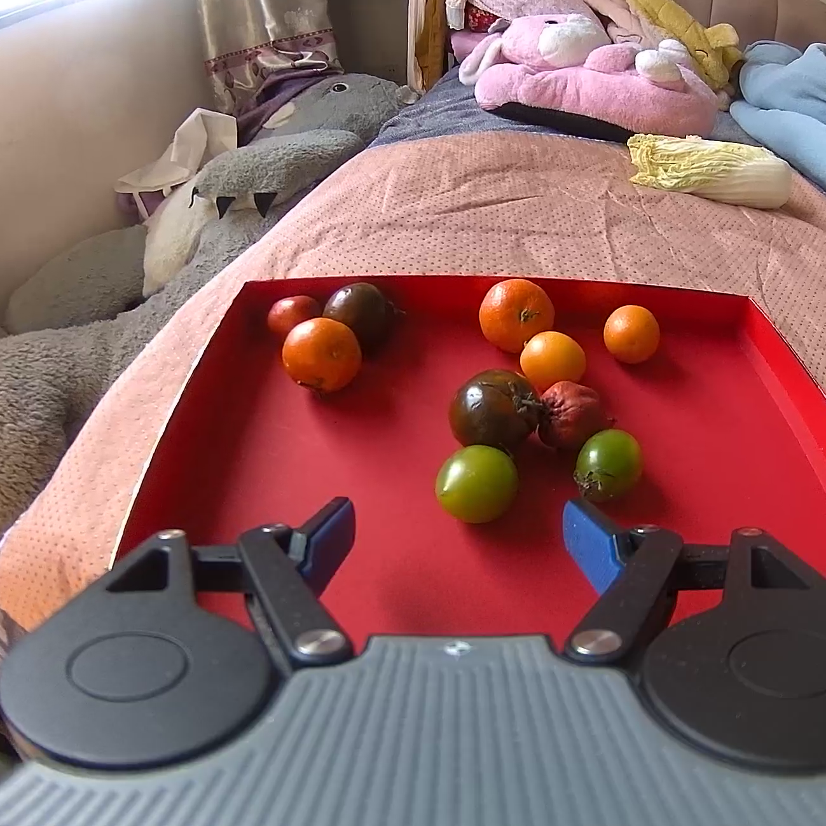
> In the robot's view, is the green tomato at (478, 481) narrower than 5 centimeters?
Yes
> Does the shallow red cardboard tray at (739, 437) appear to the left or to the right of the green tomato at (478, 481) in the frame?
Right
